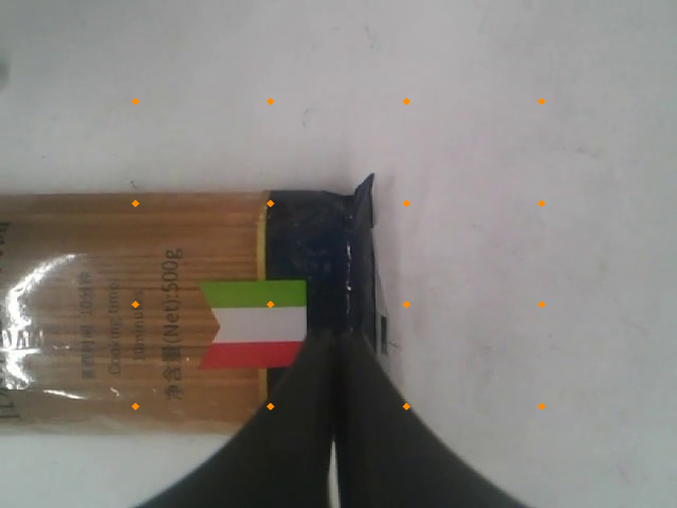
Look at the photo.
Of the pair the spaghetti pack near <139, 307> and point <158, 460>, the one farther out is point <158, 460>.
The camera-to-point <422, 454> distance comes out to 0.072 m.
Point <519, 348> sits 0.194 m from the camera.
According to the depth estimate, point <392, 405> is 0.085 m from the camera.
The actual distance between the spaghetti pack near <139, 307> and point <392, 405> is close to 0.115 m.
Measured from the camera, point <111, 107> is 0.200 m away.
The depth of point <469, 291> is 0.195 m.
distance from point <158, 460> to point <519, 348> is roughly 0.145 m
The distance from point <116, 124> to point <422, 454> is 0.175 m.
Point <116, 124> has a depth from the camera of 0.200 m.
